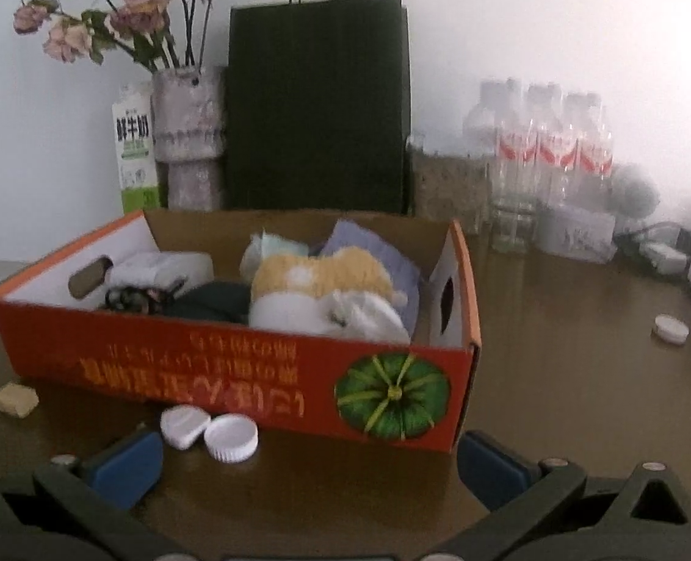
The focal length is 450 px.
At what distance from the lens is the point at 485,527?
6.3 centimetres

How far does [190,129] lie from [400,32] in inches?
13.13

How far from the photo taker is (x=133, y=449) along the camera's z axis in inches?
3.88

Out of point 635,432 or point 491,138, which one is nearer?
point 635,432

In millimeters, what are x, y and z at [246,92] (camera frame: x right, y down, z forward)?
(-136, -271, 599)

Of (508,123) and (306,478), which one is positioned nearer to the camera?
(306,478)

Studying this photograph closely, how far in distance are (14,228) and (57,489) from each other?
3.937 ft

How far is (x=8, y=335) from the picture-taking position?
0.266 meters

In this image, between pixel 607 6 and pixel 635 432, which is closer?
pixel 635 432

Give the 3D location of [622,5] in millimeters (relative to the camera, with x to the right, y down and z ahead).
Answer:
(435, -437, 511)

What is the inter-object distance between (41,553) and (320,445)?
20.9 centimetres

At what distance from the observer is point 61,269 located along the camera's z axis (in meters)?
0.334

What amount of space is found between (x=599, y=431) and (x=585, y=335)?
0.136 meters

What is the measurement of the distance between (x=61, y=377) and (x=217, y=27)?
64.0cm

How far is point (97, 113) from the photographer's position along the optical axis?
77.5cm

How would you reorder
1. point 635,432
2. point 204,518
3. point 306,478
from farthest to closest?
point 635,432 → point 306,478 → point 204,518

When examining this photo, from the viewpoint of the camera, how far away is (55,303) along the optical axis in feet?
1.051

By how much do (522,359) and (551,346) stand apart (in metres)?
0.039

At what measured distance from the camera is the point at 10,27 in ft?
2.385

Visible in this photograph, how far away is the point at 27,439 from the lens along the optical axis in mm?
227

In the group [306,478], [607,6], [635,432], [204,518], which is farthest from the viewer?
[607,6]

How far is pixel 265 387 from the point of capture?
237mm

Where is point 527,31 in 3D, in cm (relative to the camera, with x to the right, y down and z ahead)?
(27.8, -38.1, 57.4)
